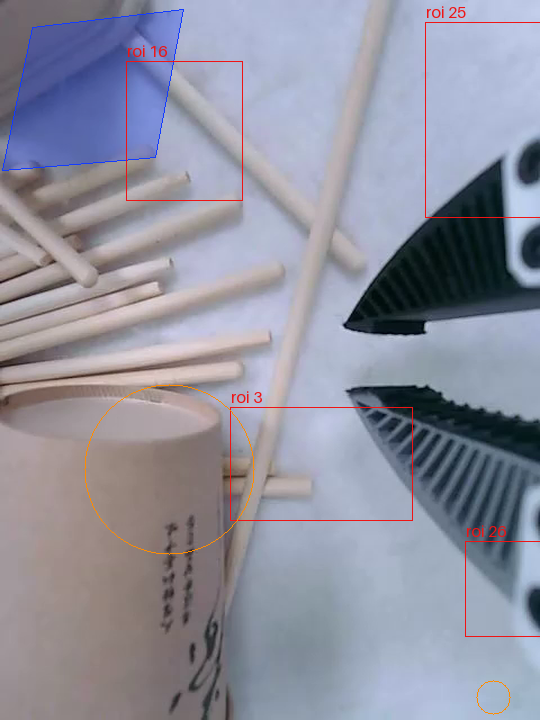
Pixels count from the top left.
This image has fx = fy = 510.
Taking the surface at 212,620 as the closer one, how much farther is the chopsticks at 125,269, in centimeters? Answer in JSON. {"value_cm": 4.1}
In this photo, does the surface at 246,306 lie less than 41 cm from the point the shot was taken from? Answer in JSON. {"value": true}
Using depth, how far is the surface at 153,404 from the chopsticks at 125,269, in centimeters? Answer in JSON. {"value_cm": 4.7}
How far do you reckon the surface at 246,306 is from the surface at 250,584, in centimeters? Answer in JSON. {"value_cm": 10.0}
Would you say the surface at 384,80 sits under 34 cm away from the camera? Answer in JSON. {"value": true}
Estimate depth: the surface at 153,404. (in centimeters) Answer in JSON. {"value_cm": 16.7}
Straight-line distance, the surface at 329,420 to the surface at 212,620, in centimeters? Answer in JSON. {"value_cm": 7.5}
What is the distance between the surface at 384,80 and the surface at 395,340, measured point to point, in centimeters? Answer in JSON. {"value_cm": 8.4}
